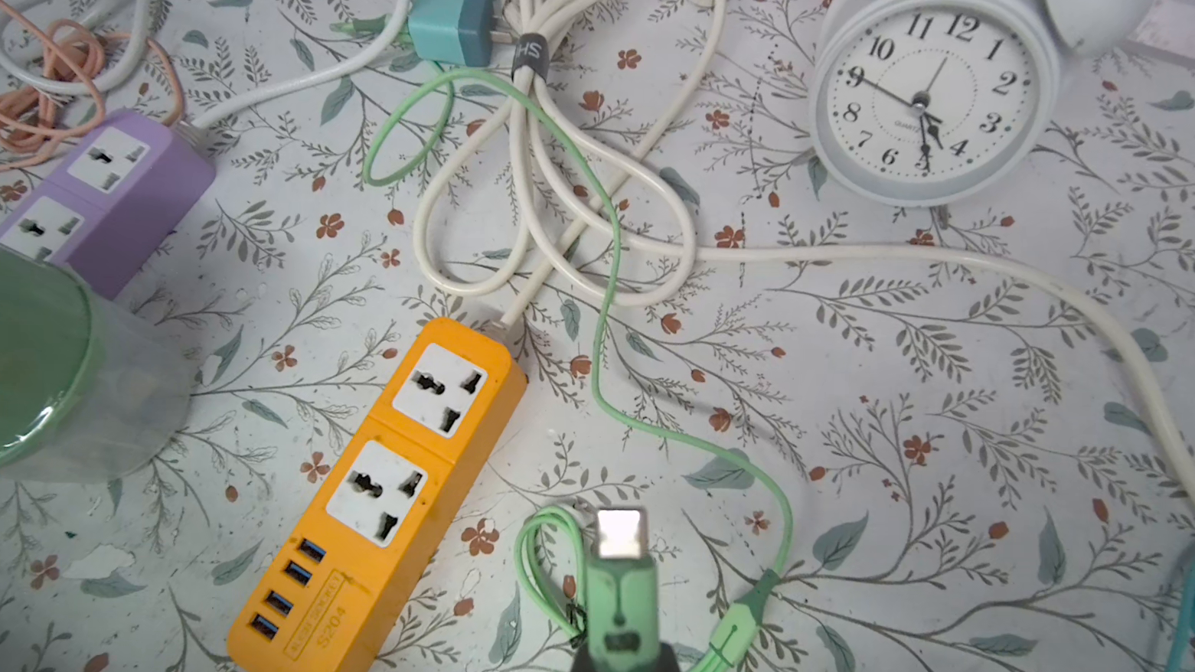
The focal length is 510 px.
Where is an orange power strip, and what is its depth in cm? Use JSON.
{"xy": [307, 635], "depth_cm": 20.9}
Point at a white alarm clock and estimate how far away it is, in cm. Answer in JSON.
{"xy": [961, 20], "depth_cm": 21.3}
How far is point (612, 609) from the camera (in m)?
0.080
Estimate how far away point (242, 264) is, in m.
0.301
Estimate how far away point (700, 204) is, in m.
0.304
